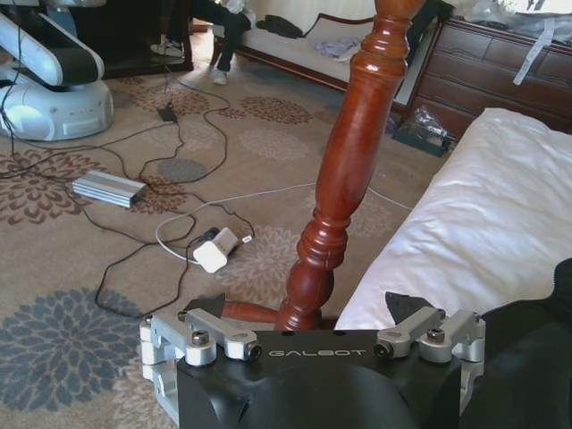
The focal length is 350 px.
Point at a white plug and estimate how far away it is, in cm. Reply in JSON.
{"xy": [212, 254], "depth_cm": 121.7}
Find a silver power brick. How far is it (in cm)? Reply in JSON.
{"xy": [110, 187], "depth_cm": 145.8}
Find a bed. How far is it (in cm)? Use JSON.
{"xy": [474, 222], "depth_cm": 61.2}
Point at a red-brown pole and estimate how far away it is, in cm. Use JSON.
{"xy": [345, 178], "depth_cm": 63.5}
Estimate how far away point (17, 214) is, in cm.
129.2
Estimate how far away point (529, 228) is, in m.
0.620
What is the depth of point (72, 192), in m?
1.458
